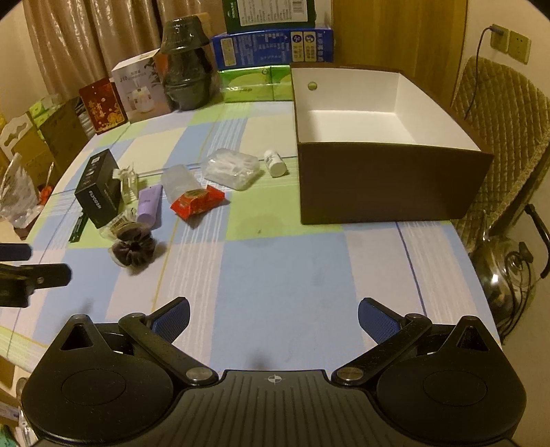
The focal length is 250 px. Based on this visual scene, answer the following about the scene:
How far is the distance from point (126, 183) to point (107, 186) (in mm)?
41

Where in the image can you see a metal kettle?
[505,272]

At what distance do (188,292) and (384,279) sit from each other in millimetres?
219

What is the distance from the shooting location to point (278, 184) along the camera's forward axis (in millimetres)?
377

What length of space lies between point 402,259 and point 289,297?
0.139 metres

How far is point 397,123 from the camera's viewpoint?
474mm

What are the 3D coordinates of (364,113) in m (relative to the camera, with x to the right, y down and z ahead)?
(0.202, -0.281, 0.503)

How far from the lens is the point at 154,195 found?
371 millimetres

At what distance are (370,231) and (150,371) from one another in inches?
11.69

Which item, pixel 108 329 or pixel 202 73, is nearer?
pixel 108 329

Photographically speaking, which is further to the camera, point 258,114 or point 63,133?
point 63,133

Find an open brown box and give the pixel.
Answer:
(385, 144)

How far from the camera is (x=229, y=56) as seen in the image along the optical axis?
1.610ft

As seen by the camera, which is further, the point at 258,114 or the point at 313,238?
the point at 258,114

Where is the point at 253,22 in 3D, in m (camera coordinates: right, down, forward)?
(-0.046, -0.480, 0.420)

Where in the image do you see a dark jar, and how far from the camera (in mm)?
[186, 65], 496 mm

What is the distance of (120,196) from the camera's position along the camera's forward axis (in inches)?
15.74

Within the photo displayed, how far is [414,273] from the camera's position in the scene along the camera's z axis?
0.866 feet

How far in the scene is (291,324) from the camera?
0.245m

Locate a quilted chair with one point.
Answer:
(502, 138)

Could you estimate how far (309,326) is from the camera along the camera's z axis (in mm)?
243
